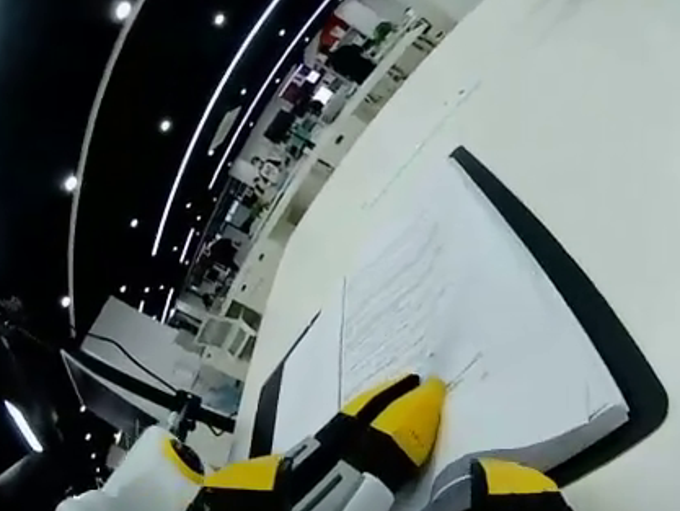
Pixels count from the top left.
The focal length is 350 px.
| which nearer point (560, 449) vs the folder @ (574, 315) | Point (560, 449). |
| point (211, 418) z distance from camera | 68.1 cm. |
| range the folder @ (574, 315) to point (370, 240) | 31.4 cm. |
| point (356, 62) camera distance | 398.7 cm. |
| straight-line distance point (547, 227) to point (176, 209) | 637.1 cm. |
